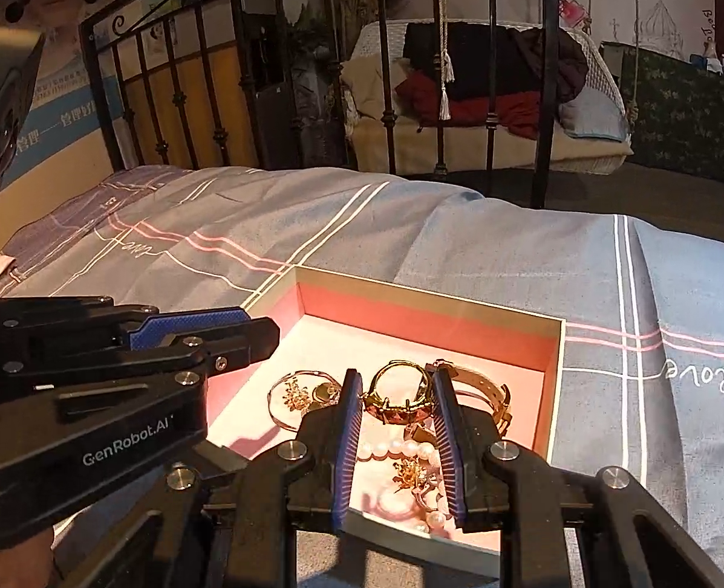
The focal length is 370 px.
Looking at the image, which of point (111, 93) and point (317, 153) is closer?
point (111, 93)

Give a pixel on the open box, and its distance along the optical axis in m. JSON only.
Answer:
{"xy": [554, 378], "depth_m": 0.181}

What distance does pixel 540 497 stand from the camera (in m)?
0.059

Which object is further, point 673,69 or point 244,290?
point 673,69

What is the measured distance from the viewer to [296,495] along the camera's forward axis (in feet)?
0.224

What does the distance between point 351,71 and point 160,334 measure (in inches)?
58.31

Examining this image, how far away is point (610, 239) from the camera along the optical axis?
0.326 metres

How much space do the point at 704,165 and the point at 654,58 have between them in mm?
759

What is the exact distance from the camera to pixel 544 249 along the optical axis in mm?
330

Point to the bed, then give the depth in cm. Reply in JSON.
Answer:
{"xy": [698, 287], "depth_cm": 24.8}

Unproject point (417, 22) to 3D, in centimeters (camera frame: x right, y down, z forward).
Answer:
(21.3, -116.9, 127.8)

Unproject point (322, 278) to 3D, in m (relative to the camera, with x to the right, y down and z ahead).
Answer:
(-0.029, -0.012, 0.273)

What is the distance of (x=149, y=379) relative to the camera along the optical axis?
0.273 feet

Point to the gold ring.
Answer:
(400, 396)

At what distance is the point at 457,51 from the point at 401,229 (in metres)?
1.279

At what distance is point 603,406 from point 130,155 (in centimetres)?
132.9

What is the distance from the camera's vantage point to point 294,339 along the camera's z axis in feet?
0.936

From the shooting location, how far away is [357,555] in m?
0.153

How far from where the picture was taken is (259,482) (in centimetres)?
6.9

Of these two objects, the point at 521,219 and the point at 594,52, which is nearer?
the point at 521,219

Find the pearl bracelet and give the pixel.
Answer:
(395, 448)
